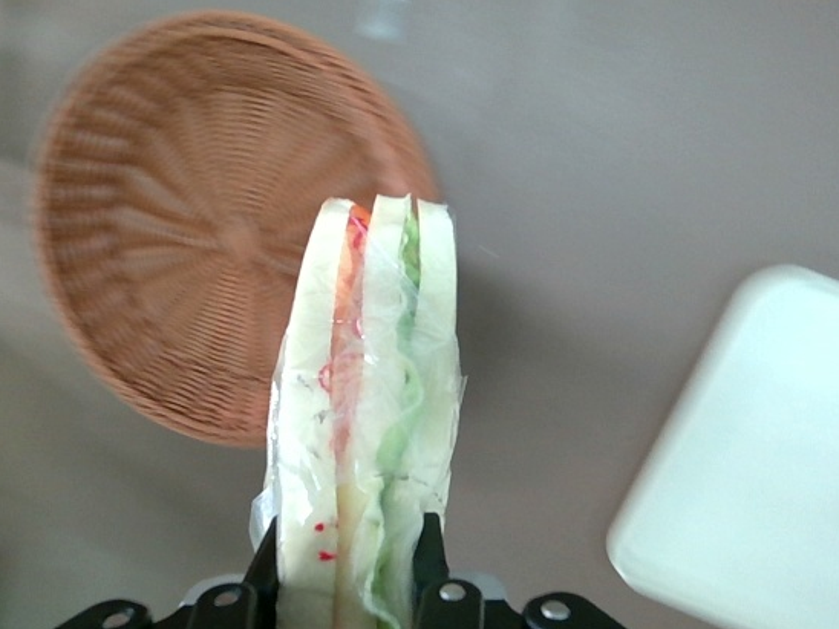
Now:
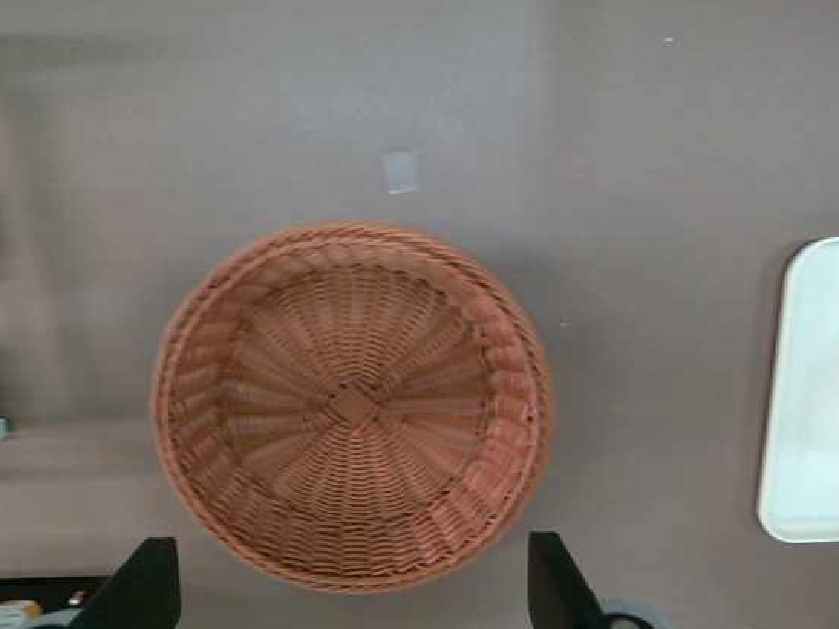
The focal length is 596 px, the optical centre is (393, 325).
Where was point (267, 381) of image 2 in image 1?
[170, 182]
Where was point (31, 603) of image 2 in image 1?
out of view
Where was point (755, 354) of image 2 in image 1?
[674, 369]
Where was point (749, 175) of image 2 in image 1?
[745, 169]
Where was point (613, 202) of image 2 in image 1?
[588, 140]
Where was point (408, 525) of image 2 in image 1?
[250, 389]
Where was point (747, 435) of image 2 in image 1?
[632, 452]
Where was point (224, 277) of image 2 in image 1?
[150, 36]
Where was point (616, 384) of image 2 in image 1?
[516, 338]
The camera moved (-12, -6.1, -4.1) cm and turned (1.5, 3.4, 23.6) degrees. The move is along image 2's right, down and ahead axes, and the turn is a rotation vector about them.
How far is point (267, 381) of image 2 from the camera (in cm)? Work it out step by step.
Same point in image 1: (170, 182)
Lens distortion: small
Without the rotation = (170, 182) rotated by (-1.5, -3.4, -23.6) degrees = (94, 305)
Disparity in x = 94 - 267 = -173 px
Pixels from centre = 94 - 393 = -299 px
Depth = (focal length * move right - pixels from centre * move ahead) / disparity = (596 * (-12) - (-299) * (-4.1)) / (-173) = (-7152 - 1225.9) / (-173) = -8377.9 / (-173) = 48.4 cm
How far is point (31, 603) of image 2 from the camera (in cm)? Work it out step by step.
Same point in image 1: out of view, so can't triangulate
Depth by eye ~ 49.5 cm
